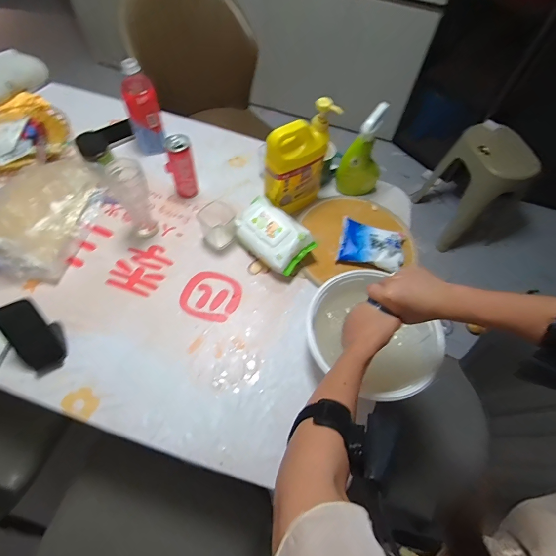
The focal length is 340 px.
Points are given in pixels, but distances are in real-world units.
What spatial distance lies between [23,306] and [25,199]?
1.034 feet

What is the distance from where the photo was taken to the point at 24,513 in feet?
2.894

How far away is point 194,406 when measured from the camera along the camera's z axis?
615 millimetres

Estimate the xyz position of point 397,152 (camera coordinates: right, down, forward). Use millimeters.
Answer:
(749, -790, 2166)

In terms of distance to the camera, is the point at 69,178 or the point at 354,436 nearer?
the point at 354,436

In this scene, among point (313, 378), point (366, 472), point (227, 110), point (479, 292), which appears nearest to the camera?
point (366, 472)

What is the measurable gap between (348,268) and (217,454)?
0.447m

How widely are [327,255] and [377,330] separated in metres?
0.324

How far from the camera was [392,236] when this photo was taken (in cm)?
78.6

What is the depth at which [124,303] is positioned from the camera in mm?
709

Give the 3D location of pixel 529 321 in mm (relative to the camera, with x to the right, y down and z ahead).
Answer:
(297, 52, 407)

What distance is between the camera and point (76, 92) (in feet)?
3.434

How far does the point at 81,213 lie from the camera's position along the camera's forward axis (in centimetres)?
80.2

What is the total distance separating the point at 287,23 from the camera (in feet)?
6.152

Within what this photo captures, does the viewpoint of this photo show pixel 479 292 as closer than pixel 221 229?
Yes

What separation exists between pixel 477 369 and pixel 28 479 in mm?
1163

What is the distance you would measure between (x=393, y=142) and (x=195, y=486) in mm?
2186

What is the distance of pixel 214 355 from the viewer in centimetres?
66.6

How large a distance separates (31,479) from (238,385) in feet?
1.948

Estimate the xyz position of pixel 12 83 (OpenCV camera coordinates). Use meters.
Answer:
(-0.759, -0.556, 0.984)

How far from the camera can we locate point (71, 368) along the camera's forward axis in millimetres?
635

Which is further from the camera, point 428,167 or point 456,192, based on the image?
point 428,167

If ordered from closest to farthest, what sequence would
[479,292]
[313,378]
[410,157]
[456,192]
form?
[479,292], [313,378], [456,192], [410,157]
